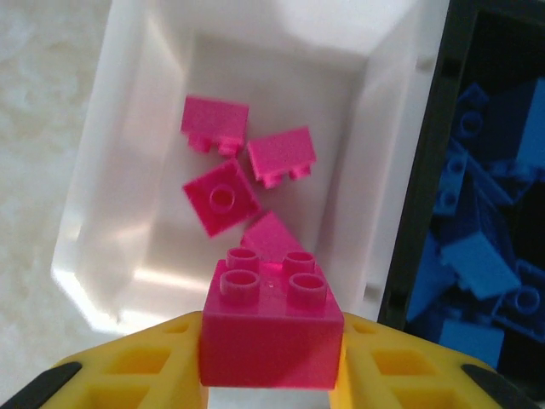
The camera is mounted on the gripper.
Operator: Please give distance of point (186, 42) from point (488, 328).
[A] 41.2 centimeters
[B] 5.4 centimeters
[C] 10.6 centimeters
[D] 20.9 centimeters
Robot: D
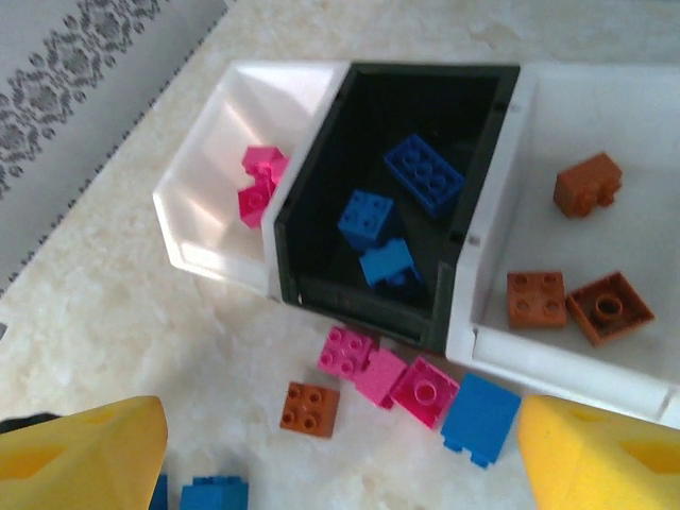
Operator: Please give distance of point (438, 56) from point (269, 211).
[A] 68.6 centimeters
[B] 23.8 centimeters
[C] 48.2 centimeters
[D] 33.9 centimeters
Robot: B
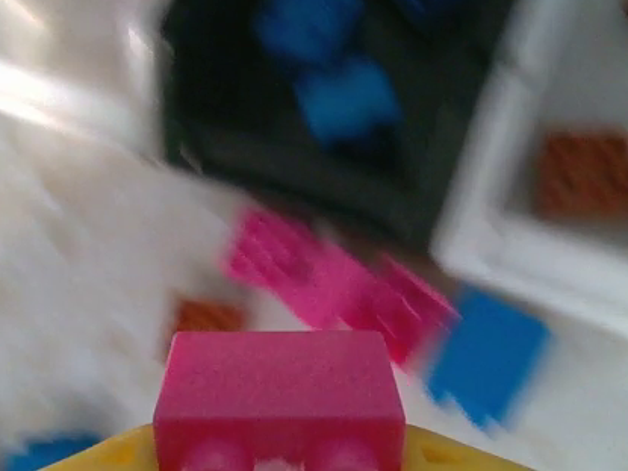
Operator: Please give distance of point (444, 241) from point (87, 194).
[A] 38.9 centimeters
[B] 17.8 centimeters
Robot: B
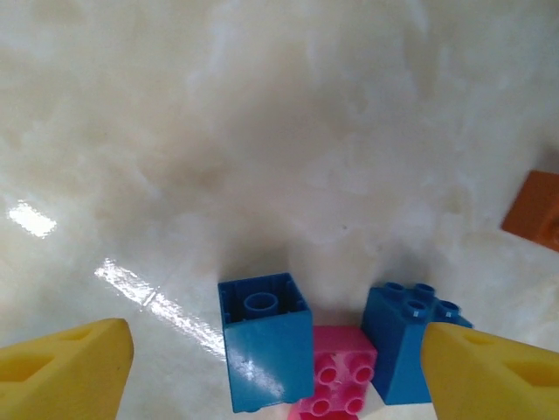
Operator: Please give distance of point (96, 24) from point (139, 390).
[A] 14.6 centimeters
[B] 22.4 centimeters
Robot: A
